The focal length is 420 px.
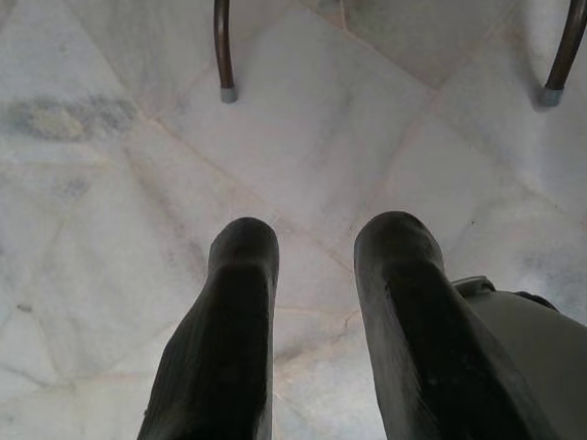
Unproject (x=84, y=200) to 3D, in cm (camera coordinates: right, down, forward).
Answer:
(-30.1, -2.8, 59.8)

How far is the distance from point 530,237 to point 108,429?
64.3 centimetres

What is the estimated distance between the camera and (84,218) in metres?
0.60

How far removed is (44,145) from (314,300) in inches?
17.64

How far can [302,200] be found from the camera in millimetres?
549

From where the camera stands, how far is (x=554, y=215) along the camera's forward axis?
0.50 metres

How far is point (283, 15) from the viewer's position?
1.745 ft

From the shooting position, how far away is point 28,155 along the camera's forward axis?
0.61 meters

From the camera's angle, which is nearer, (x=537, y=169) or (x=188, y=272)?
(x=537, y=169)

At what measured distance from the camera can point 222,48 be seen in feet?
1.62

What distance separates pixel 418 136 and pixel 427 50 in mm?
104

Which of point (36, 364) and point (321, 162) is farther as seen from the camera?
point (36, 364)

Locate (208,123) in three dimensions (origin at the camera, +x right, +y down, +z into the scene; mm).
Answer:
(-114, -130, 561)

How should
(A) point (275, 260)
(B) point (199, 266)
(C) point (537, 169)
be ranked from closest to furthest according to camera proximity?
(A) point (275, 260)
(C) point (537, 169)
(B) point (199, 266)

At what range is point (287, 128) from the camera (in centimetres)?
54.4

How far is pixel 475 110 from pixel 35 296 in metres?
0.66

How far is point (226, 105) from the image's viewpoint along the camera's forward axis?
0.56m

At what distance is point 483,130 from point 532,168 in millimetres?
72

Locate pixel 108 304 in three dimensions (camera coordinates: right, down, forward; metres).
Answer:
(-0.269, 0.122, 0.603)

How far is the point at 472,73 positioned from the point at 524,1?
0.10 m

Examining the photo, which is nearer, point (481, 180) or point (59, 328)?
point (481, 180)

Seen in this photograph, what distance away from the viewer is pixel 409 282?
0.07 meters

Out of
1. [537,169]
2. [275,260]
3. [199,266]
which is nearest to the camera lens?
[275,260]
